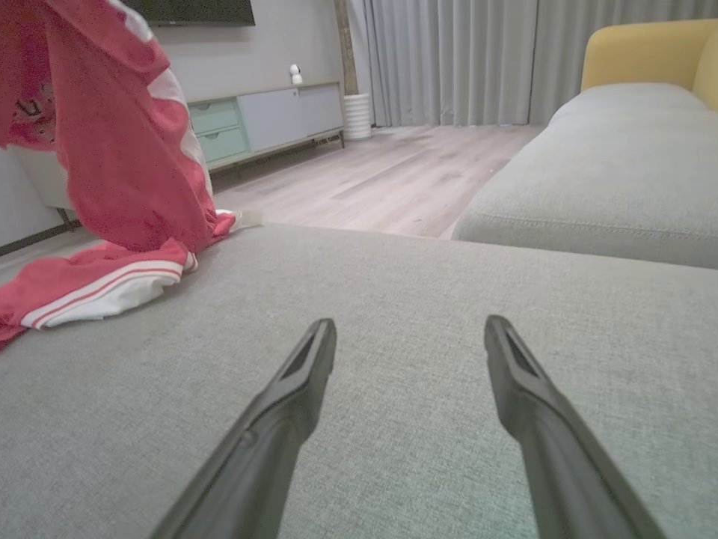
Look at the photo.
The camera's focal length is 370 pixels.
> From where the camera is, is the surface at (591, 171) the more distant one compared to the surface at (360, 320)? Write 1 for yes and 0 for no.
1
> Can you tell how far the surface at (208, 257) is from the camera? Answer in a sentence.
From the viewpoint of this photo, the surface at (208, 257) is 44.0 cm away.
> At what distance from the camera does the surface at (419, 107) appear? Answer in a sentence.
The surface at (419, 107) sits 391.1 cm from the camera.
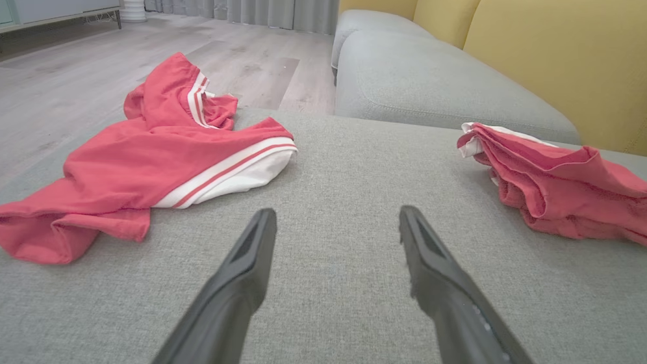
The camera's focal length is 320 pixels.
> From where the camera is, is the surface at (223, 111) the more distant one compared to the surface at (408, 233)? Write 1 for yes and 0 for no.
1
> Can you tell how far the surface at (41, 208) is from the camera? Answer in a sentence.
From the viewpoint of this photo, the surface at (41, 208) is 22.4 cm away.
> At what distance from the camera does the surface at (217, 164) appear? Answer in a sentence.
The surface at (217, 164) sits 29.0 cm from the camera.
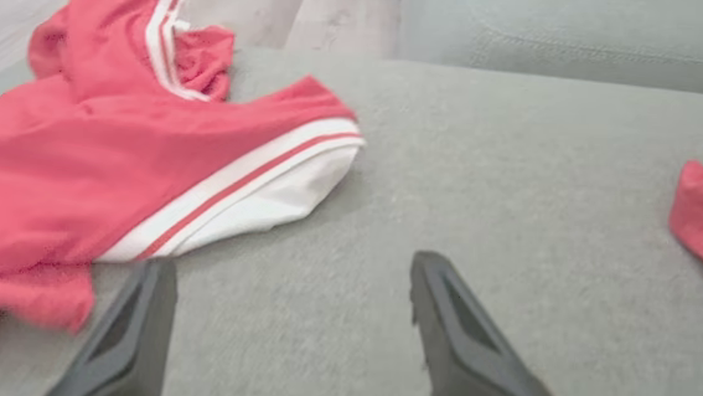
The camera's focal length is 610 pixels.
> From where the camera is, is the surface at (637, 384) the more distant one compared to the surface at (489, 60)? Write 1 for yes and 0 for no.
0
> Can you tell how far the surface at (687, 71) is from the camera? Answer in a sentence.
From the viewpoint of this photo, the surface at (687, 71) is 67.7 cm away.
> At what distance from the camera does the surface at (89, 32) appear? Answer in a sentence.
The surface at (89, 32) sits 34.4 cm from the camera.
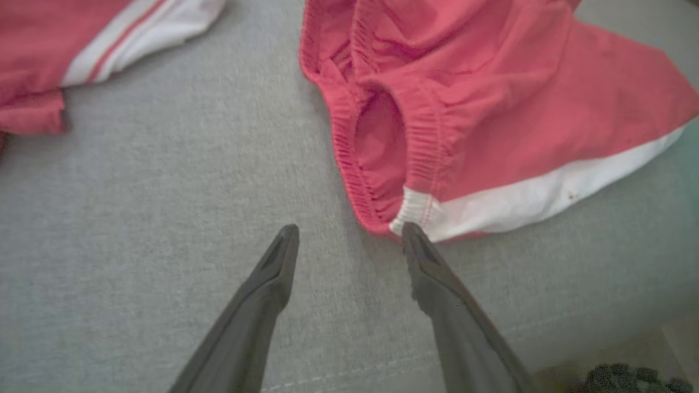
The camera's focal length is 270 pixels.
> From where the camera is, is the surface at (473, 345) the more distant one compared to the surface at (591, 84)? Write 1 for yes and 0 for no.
0
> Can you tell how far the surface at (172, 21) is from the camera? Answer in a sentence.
From the viewpoint of this photo, the surface at (172, 21) is 17.2 cm away.
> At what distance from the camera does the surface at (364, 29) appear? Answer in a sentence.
The surface at (364, 29) sits 15.4 cm from the camera.
